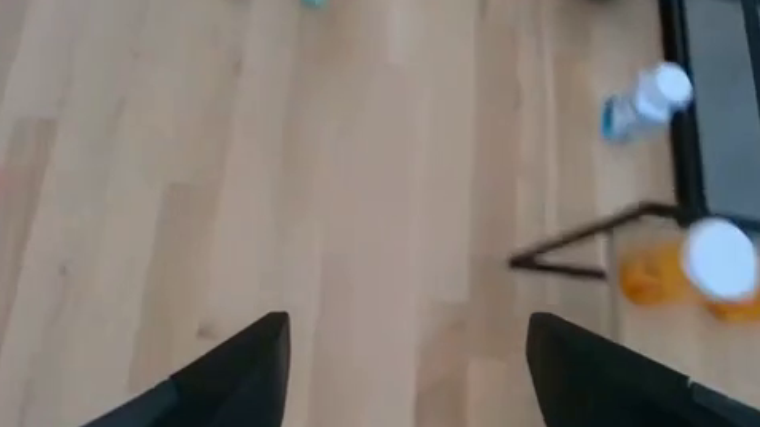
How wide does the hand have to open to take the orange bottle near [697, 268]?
1.6 in, roughly.
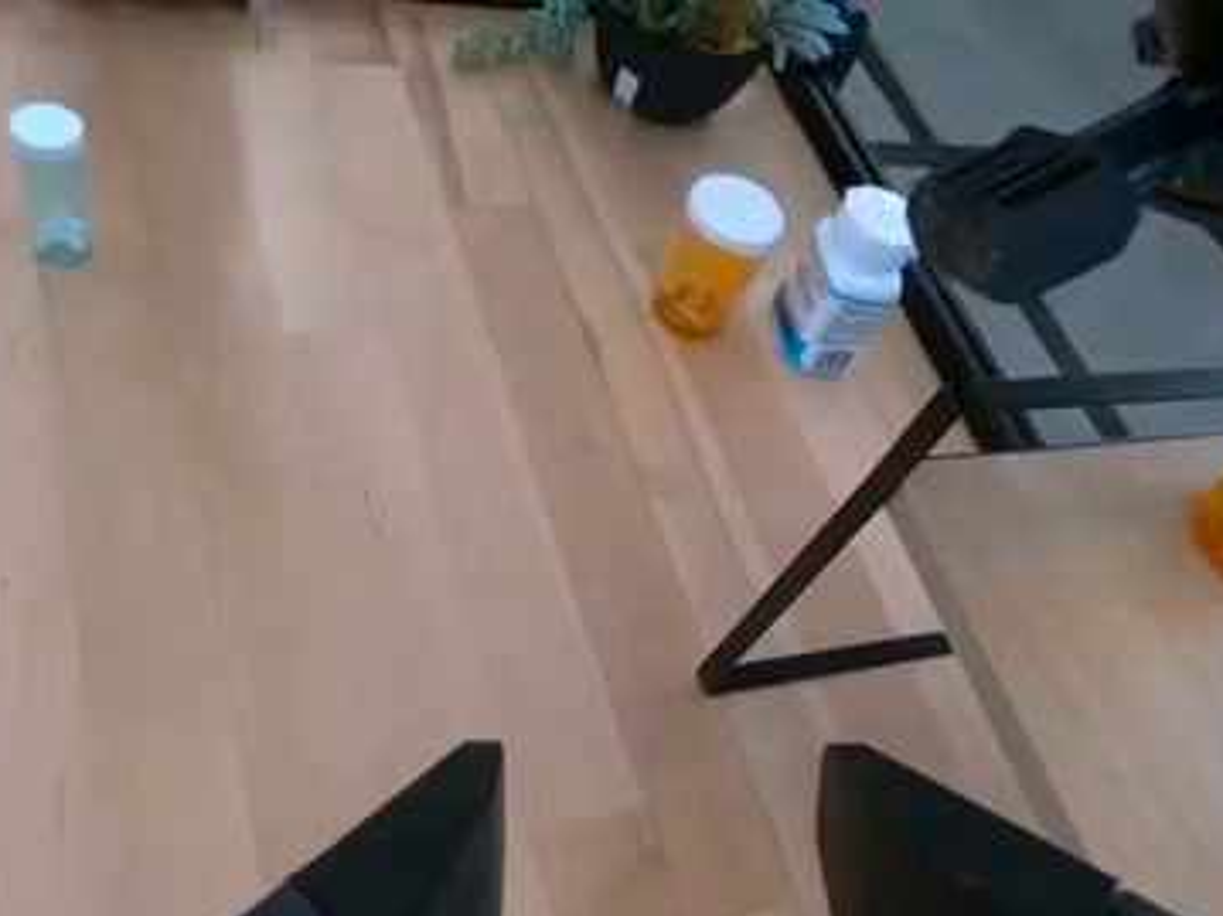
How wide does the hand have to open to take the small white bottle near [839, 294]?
2.0 in, roughly.
